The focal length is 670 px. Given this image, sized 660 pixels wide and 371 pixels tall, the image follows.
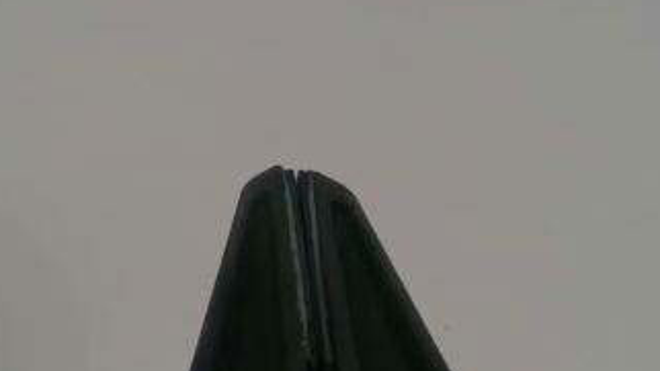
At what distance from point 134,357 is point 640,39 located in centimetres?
44.4

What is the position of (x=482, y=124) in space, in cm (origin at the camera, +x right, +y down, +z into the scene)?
(9.5, -3.9, 44.6)

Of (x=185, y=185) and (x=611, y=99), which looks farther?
(x=611, y=99)

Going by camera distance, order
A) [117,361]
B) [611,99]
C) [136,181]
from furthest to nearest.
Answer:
[611,99]
[136,181]
[117,361]

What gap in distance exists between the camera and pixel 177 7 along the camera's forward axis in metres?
0.485

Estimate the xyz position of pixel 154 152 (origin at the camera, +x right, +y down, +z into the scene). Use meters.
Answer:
(-0.103, -0.019, 0.383)

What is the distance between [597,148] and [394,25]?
166 mm

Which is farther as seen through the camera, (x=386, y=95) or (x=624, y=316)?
(x=386, y=95)

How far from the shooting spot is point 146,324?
1.012 ft

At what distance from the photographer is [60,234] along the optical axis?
0.334 metres

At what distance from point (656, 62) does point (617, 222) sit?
0.579 feet

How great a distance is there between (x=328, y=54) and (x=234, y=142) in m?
0.113

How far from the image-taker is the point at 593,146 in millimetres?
444

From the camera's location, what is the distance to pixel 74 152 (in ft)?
1.222

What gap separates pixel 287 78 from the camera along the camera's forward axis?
1.467 ft

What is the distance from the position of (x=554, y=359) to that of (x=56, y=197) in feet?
0.874

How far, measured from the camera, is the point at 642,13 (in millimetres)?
567

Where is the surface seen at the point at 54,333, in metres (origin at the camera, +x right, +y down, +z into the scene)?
(-0.129, 0.069, 0.297)

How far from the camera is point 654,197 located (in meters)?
0.419

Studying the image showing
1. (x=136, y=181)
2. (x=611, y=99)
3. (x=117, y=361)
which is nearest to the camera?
(x=117, y=361)

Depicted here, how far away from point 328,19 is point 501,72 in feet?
0.420

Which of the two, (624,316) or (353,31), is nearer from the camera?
(624,316)

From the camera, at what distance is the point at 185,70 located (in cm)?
43.8
